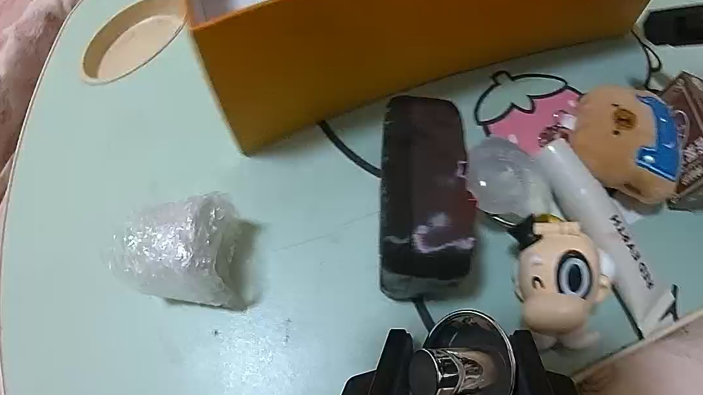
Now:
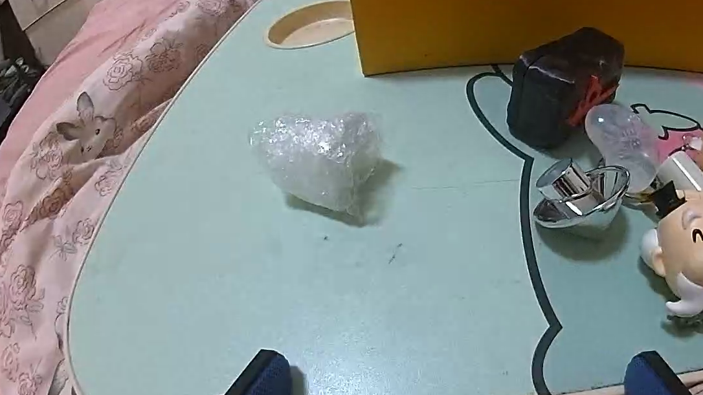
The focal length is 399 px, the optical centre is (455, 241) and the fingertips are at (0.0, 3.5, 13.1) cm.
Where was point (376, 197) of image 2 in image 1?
[248, 269]
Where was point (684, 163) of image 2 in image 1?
[559, 150]
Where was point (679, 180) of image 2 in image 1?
[553, 178]
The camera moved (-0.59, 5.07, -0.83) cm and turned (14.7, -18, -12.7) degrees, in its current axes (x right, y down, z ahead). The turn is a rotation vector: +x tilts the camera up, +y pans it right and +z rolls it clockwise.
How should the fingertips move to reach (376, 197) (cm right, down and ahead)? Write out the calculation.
In image 1: (248, 269)
Lens distortion: large, but it mostly cancels out here
Without the rotation = (248, 269) rotated by (-14.7, 18, 12.7) degrees = (372, 337)
Shift in y = 337 - 197 = 140 px
Pixels from centre = 337 - 241 = 96 px
Depth = (focal length * move down - pixels from centre * move ahead) / shift = (399 * 5.07 - 96 * (-0.83)) / 140 = (2022.93 - (-79.68)) / 140 = 2102.61 / 140 = 15.0 cm
Right of the camera = (x - centre x) * depth / focal length = (376 - 455) * 15.0 / 399 = -3.0 cm
Down from the camera = (y - centre y) * depth / focal length = (197 - 241) * 15.0 / 399 = -1.7 cm
Offset = (right, down, depth) - fingertips = (-3.0, -1.7, 15.0) - (0.0, 3.5, 13.1) = (-3.0, -5.2, 1.9) cm
If I closed now, would that point be between the fingertips? no
